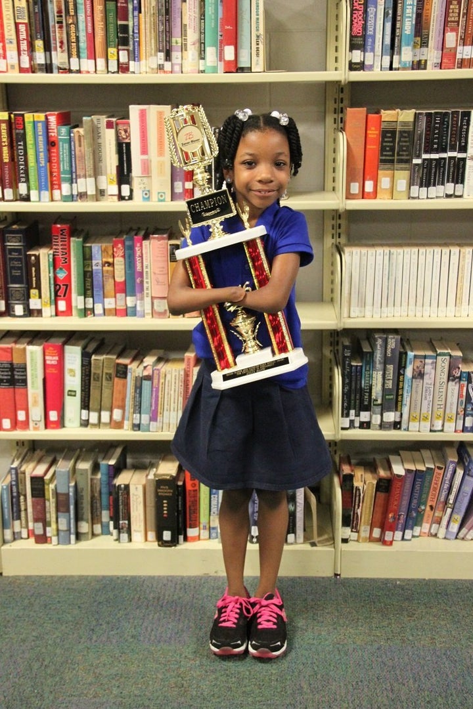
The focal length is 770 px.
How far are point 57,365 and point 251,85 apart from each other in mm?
1058

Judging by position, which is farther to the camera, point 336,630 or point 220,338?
point 336,630

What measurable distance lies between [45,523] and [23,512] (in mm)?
85

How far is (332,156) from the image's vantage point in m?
2.40

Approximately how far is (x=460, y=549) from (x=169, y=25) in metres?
1.77

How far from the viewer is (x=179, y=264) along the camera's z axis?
1.77 meters

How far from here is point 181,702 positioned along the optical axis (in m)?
1.88

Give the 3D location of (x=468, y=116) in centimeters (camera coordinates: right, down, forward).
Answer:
(64, -66, 215)

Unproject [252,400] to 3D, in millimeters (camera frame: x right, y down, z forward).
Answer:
(39, 111, 1890)

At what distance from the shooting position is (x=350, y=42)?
2105mm

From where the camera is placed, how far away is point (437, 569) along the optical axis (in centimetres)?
242

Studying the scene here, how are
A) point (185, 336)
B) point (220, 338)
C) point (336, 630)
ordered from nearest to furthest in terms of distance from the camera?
1. point (220, 338)
2. point (336, 630)
3. point (185, 336)

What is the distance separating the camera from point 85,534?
8.21 ft

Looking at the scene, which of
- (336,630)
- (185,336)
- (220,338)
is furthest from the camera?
(185,336)

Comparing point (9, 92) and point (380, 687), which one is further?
point (9, 92)

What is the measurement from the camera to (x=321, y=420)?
2.46m

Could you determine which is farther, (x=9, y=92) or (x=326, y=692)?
(x=9, y=92)

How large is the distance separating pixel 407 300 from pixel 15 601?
1.48 metres

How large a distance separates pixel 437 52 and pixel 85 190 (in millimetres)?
1059

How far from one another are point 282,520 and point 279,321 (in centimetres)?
59

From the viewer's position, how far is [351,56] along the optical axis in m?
2.12

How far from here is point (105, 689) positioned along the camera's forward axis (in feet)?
6.31

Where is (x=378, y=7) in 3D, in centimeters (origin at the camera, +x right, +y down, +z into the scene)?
(38, -94, 209)
